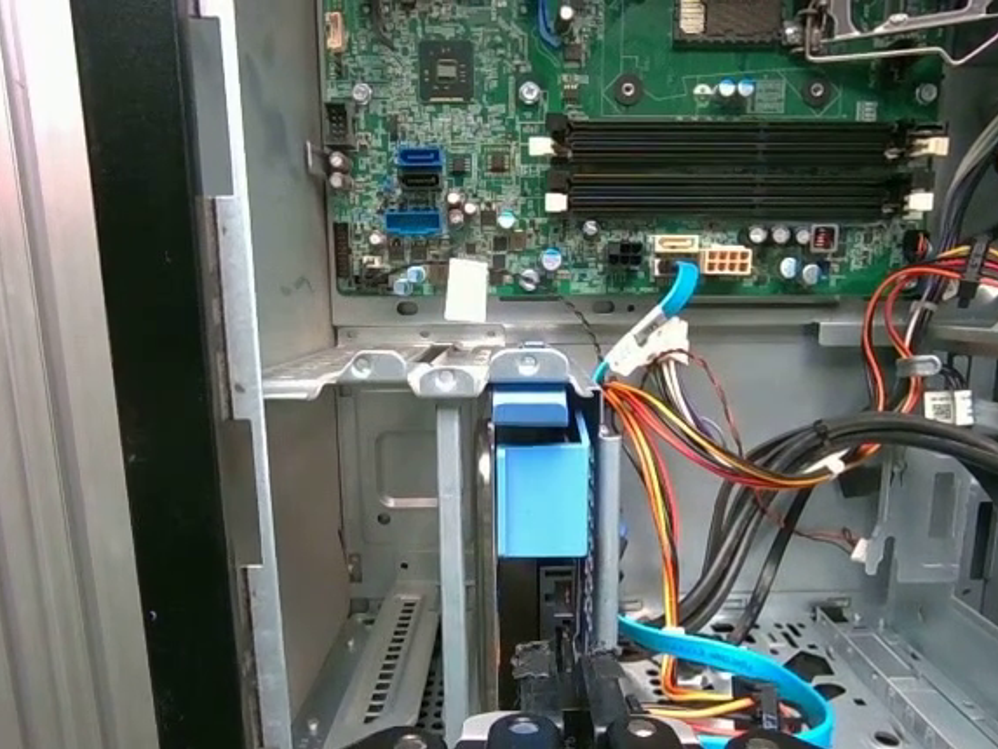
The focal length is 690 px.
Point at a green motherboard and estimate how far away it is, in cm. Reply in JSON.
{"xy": [633, 183], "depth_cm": 27.3}
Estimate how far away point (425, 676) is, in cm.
24.5
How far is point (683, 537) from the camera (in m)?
0.320
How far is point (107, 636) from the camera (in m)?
0.333
